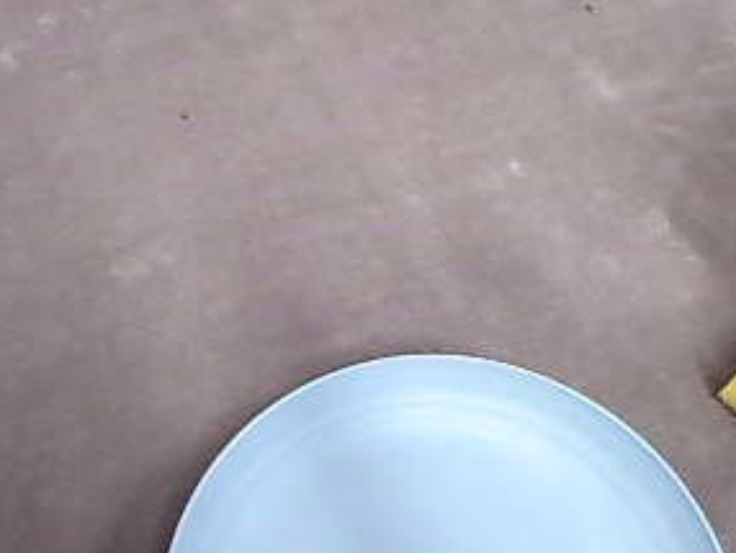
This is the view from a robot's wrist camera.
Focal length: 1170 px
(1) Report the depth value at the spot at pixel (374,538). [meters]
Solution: I'd estimate 0.437 m.
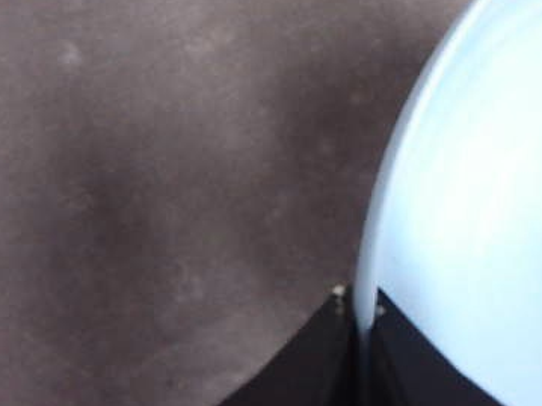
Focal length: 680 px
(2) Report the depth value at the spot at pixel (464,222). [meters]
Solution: I'd estimate 0.155 m.
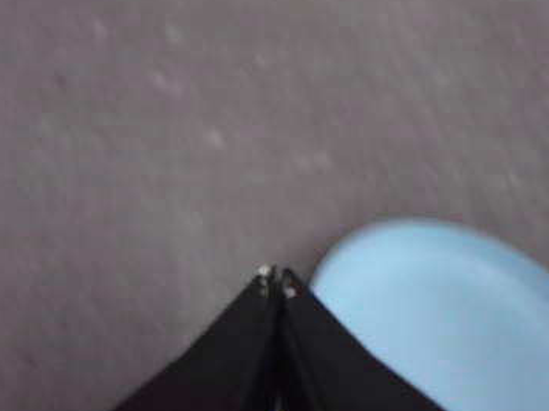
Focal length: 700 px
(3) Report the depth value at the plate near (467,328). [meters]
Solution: I'd estimate 0.462 m.
